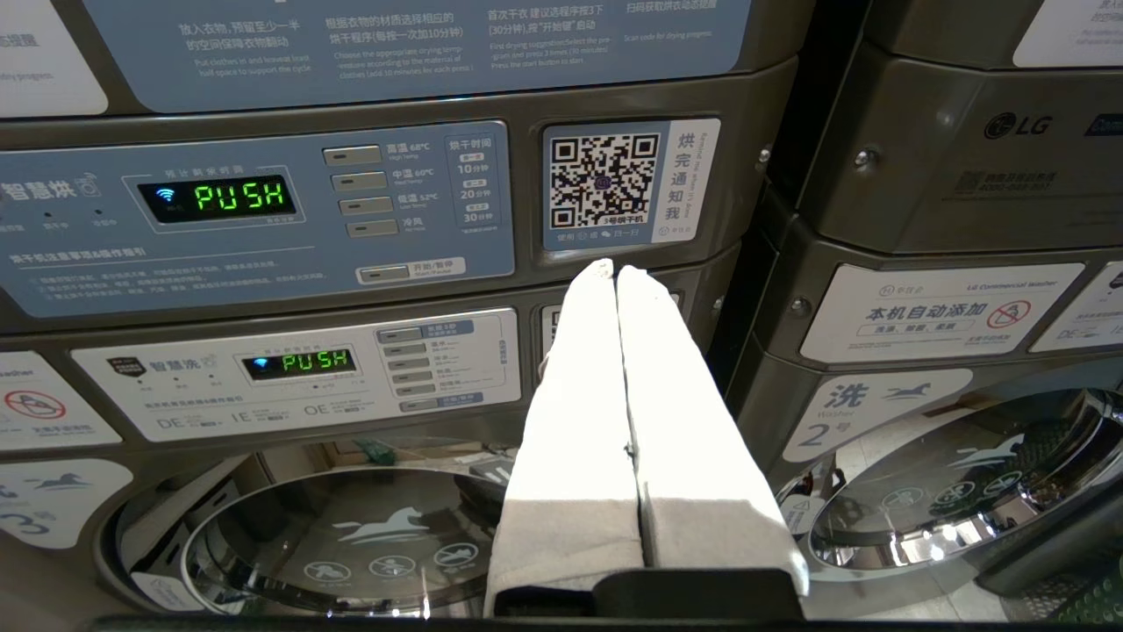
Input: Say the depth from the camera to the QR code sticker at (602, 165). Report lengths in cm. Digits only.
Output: 33.0
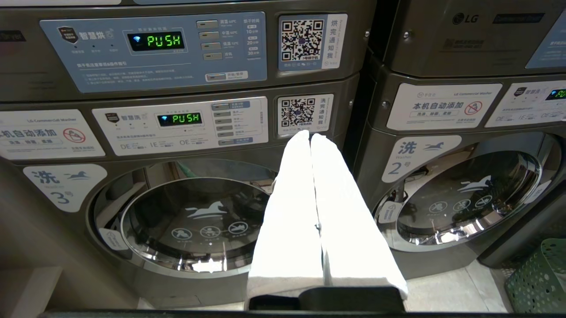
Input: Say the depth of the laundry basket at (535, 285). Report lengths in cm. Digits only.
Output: 106.0
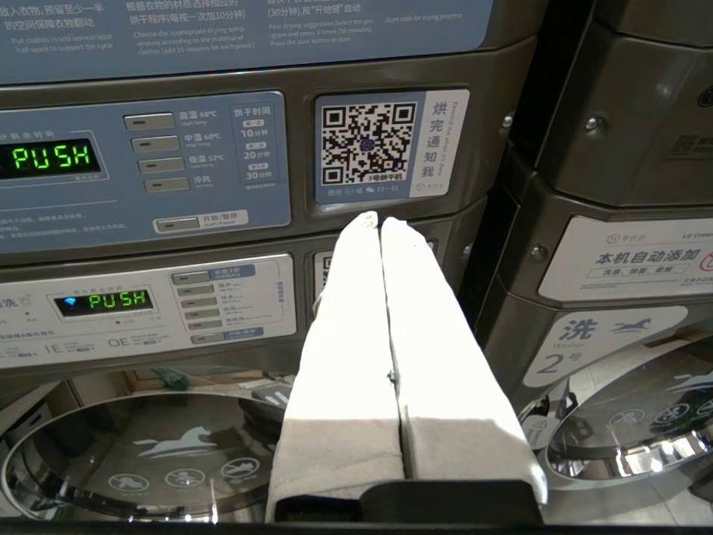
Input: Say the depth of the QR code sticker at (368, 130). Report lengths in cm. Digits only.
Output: 33.0
